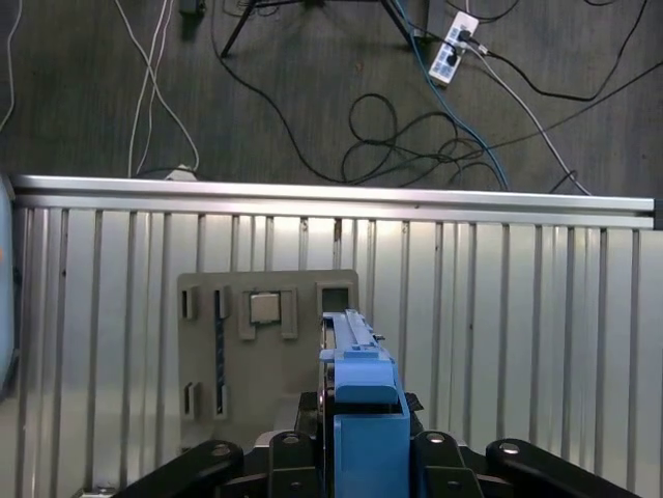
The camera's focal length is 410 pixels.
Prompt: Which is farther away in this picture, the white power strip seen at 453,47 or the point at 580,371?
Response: white power strip seen at 453,47

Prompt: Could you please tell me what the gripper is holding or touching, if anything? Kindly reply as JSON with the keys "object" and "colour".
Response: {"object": "plastic part", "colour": "blue"}

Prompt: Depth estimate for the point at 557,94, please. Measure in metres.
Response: 1.4

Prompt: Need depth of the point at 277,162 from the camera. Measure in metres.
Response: 1.3

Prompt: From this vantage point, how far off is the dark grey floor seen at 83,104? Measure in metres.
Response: 1.3

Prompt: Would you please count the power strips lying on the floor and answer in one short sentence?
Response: There is one power strip on the floor.

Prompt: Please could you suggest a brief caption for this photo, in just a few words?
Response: Robot gripper above a grooved metal worktable

